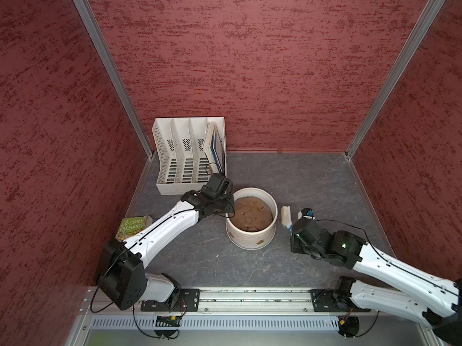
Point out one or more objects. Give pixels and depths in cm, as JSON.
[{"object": "aluminium base rail", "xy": [213, 302], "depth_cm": 76.6}]
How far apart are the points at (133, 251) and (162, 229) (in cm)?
7.6
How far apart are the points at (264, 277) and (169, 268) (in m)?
0.374
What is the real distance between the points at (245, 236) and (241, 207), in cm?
14.8
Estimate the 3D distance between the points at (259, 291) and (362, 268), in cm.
43.0
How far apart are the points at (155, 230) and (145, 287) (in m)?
0.123
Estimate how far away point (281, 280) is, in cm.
80.1
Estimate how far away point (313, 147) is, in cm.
125.4
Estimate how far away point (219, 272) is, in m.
0.820
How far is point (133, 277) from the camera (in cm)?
40.6
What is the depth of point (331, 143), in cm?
122.6
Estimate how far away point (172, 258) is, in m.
0.855
